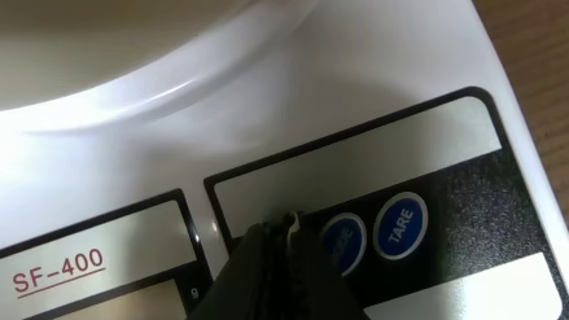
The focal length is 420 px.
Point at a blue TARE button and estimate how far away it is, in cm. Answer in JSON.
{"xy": [401, 226], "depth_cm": 9.3}
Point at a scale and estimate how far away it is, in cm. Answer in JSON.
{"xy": [69, 231], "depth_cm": 9.9}
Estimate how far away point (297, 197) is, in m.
0.096
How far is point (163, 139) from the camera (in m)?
0.100
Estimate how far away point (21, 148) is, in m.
0.103
